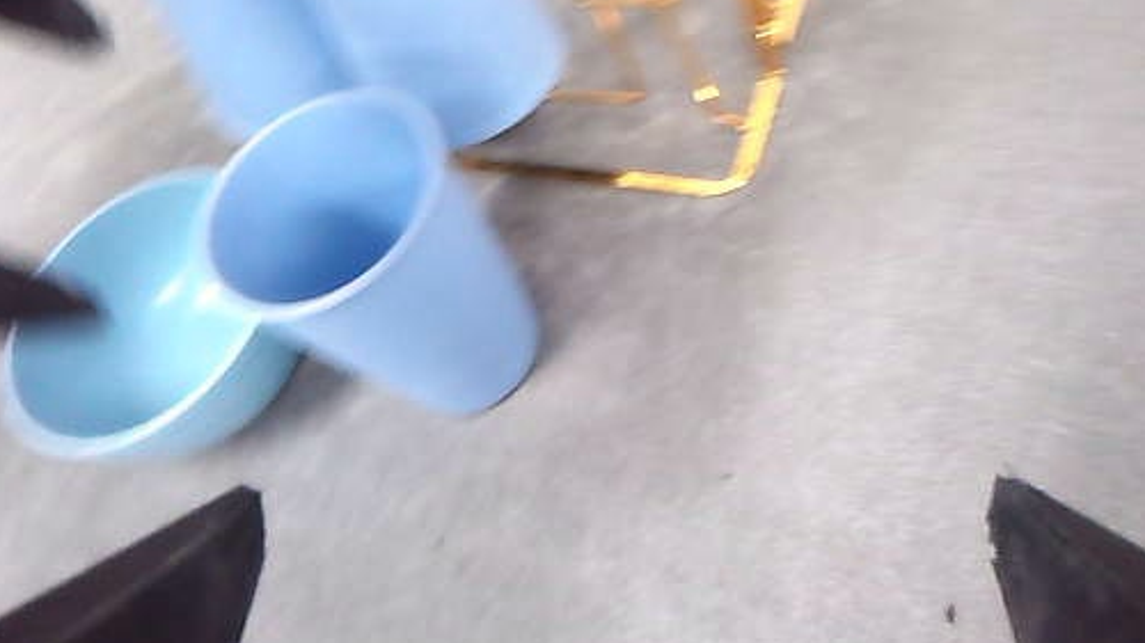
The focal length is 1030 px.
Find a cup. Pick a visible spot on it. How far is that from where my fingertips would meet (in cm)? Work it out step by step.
Where the fingertips would meet: pixel (635, 517), depth ~ 12.3 cm
Cup: pixel (346, 236), depth ~ 36.9 cm
Ahead = object depth - fingertip depth = 36.9 - 12.3 = 24.6 cm
Right of the fingertips ~ -10.1 cm
Down from the fingertips ~ -4.1 cm
Distance = sqrt(ahead**2 + right**2 + down**2) = sqrt(24.6**2 + (-10.1)**2 + (-4.1)**2) = 26.9 cm
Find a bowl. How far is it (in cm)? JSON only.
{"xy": [175, 369], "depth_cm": 43.2}
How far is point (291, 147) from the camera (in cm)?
34.2
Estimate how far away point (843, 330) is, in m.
0.35
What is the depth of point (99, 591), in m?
0.10
